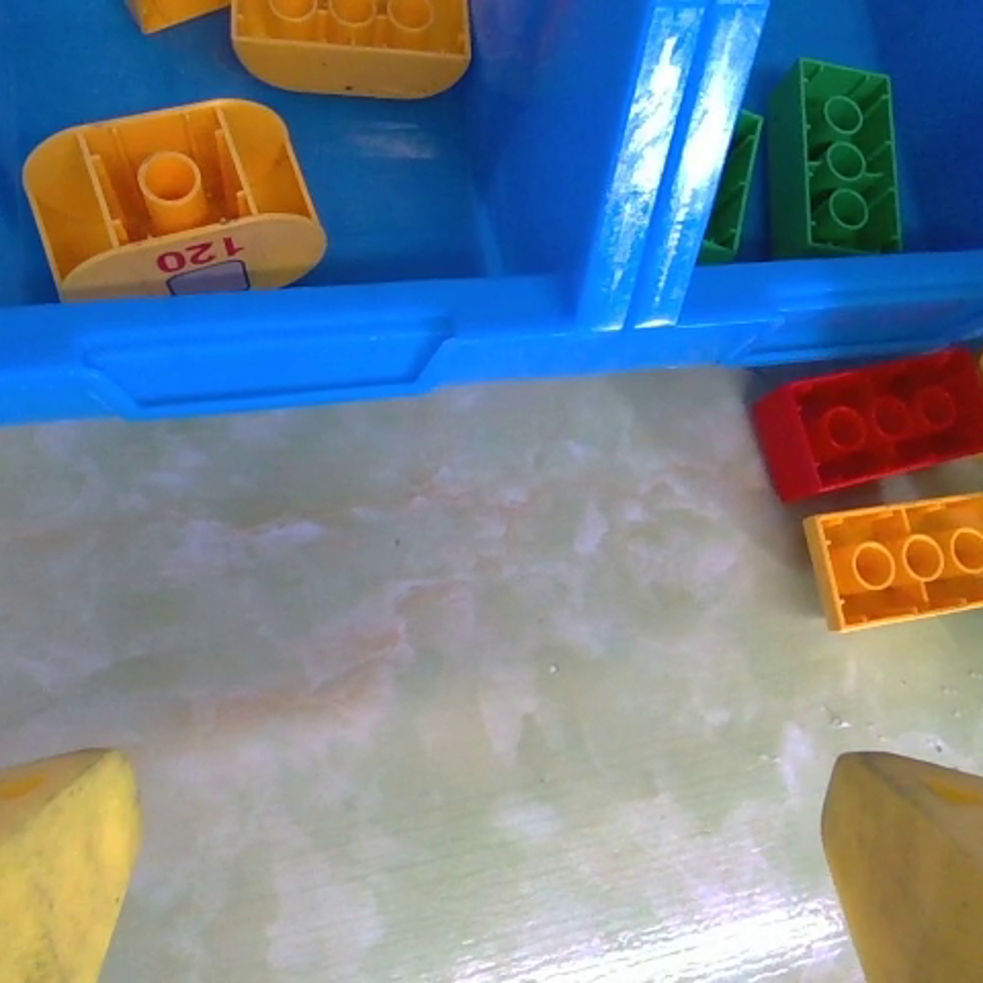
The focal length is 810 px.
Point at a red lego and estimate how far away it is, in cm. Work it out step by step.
Position in the image: (865, 424)
Opposite edges: (860, 369), (888, 476)
Apparent size = √((888 - 860)² + (476 - 369)²) = 111 px
True size ≈ 3.2 cm
Depth = focal length × true size / apparent size = 810 × 3.2 / 111 = 23.4 cm
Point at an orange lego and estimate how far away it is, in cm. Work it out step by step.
Position in the image: (932, 558)
Opposite edges: (910, 505), (929, 614)
Apparent size = √((929 - 910)² + (614 - 505)²) = 111 px
True size ≈ 3.1 cm
Depth = focal length × true size / apparent size = 810 × 3.1 / 111 = 22.6 cm
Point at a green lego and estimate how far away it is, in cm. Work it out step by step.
Position in the image: (832, 173)
Opposite edges: (769, 161), (896, 154)
Apparent size = √((896 - 769)² + (161 - 154)²) = 127 px
True size ≈ 3.7 cm
Depth = focal length × true size / apparent size = 810 × 3.7 / 127 = 23.6 cm
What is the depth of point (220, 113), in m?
0.181
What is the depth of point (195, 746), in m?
0.197
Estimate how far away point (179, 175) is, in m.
0.182
